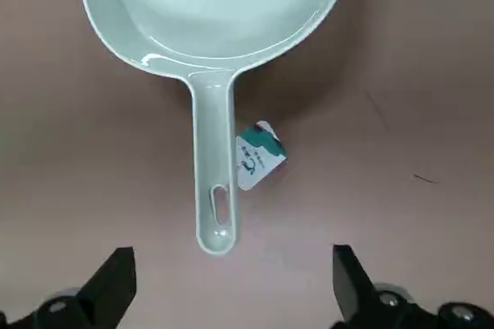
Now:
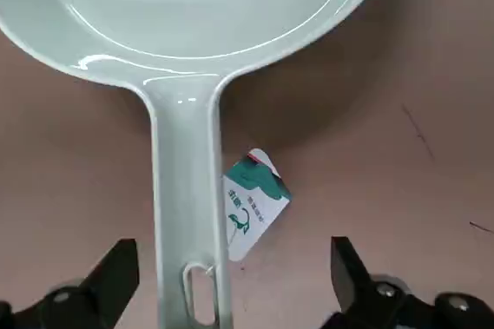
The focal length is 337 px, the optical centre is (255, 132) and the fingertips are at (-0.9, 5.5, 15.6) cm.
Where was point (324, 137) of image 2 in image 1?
[310, 112]
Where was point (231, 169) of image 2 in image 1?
[244, 133]
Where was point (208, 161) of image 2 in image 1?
[226, 127]
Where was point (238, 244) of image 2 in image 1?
[246, 179]
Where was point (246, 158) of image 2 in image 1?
[254, 126]
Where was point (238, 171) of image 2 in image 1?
[248, 135]
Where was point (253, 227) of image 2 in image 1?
[257, 171]
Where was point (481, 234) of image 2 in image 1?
[424, 184]
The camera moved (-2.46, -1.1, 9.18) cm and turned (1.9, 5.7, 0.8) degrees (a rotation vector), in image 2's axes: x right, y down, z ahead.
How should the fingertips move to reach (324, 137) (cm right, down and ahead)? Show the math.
Same point in image 1: (310, 112)
Lens distortion: small
Without the rotation = (310, 112) rotated by (-1.9, -5.7, -0.8) degrees = (276, 123)
Parallax in x = 276 − 324 = -48 px
Pixels from centre = 276 − 255 = 21 px
Depth = (focal length × move right − pixels from centre × move ahead) / parallax = (337 × (-2.46) − 21 × 9.18) / (-48) = (-829.02 − 192.78) / (-48) = -1021.8 / (-48) = 21.3 cm
Right of the camera = (x − centre x) × depth / focal length = (324 − 255) × 21.3 / 337 = 4.4 cm
Down from the camera = (y − centre y) × depth / focal length = (137 − 132) × 21.3 / 337 = 0.3 cm
From the fingertips = (right, down, depth) − fingertips = (4.4, 0.3, 21.3) − (-0.9, 5.5, 15.6) = (5.3, -5.2, 5.7) cm
Would closing now pinch that exact spot? no
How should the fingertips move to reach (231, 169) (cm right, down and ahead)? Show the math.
Same point in image 1: (244, 133)
Lens distortion: small
Without the rotation = (244, 133) rotated by (-1.9, -5.7, -0.8) degrees = (210, 145)
Parallax in y = 145 − 169 = -24 px
Pixels from centre = 145 − 132 = 13 px
Depth = (focal length × move down − pixels from centre × move ahead) / parallax = (337 × (-1.1) − 13 × 9.18) / (-24) = (-370.7 − 119.34) / (-24) = -490.04 / (-24) = 20.4 cm
Right of the camera = (x − centre x) × depth / focal length = (231 − 255) × 20.4 / 337 = -1.5 cm
Down from the camera = (y − centre y) × depth / focal length = (169 − 132) × 20.4 / 337 = 2.2 cm
From the fingertips = (right, down, depth) − fingertips = (-1.5, 2.2, 20.4) − (-0.9, 5.5, 15.6) = (-0.6, -3.3, 4.8) cm
Would closing now pinch that exact spot? no
